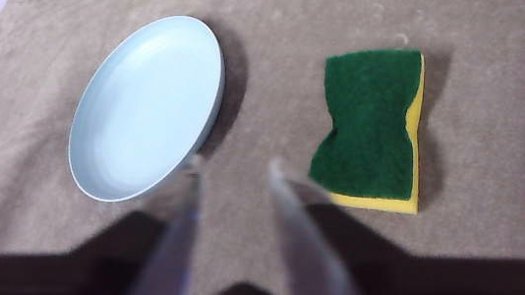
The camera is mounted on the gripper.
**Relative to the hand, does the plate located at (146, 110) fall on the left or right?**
left

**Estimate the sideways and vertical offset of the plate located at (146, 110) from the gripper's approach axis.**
3.7 inches to the left and 4.8 inches down

